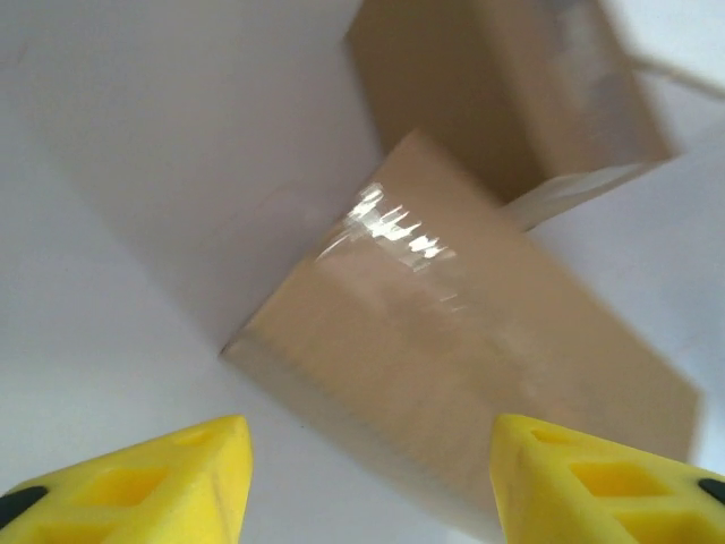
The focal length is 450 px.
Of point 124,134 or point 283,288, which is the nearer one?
point 283,288

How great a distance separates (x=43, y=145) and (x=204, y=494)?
345mm

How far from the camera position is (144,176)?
0.34 m

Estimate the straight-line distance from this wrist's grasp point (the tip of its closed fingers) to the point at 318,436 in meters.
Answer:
0.26

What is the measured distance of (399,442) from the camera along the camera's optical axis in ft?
0.61

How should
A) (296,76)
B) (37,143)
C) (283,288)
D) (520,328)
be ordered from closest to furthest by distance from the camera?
(283,288) → (520,328) → (37,143) → (296,76)

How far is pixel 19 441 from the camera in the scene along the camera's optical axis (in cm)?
27.1

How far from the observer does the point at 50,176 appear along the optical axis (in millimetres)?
313

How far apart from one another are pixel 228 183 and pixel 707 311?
0.58m

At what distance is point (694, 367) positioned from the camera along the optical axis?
1.672ft

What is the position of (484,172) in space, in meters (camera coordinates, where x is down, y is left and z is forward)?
(-0.067, -0.083, 0.304)

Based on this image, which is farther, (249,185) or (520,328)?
(249,185)

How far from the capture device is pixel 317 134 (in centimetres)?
40.2

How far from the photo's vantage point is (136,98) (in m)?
0.35

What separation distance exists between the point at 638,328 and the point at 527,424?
494mm

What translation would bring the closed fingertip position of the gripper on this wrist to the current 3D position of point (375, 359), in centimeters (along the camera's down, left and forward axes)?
(0.3, -0.4, 9.7)

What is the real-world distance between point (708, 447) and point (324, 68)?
0.57m

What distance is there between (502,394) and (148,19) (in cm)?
39.8

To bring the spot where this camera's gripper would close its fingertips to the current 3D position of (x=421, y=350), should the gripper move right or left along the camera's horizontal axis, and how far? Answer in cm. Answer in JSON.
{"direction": "right", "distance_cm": 2.5}

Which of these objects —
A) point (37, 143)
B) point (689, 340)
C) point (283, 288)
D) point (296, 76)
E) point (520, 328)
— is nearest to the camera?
point (283, 288)

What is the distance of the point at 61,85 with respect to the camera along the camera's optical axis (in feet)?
1.09

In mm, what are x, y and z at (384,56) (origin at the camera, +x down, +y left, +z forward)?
(-180, -18, 372)

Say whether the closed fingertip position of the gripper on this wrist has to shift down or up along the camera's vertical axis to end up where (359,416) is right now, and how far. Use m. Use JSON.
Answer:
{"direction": "down", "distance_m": 0.025}

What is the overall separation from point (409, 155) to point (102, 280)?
0.23m

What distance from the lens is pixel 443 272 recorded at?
8.47 inches

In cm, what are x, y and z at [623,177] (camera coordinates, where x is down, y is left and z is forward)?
(-6.8, -19.0, 32.2)

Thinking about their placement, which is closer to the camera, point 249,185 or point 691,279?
point 249,185
